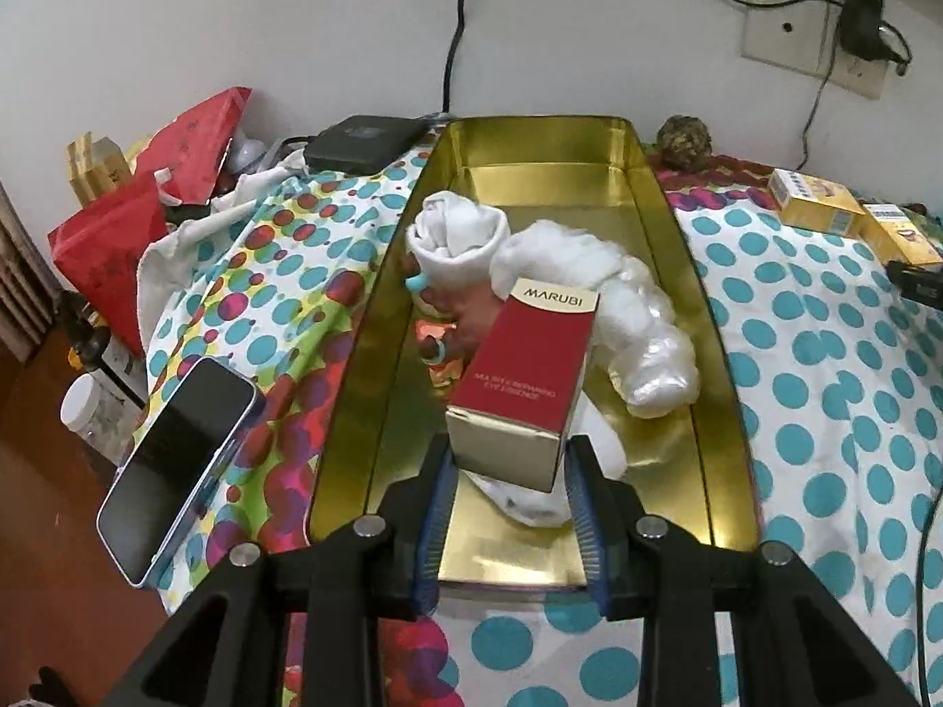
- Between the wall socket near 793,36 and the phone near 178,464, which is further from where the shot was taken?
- the wall socket
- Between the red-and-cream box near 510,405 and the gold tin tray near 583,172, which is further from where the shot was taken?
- the gold tin tray
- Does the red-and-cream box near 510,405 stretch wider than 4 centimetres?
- nope
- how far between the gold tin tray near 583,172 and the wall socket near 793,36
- 263 millimetres
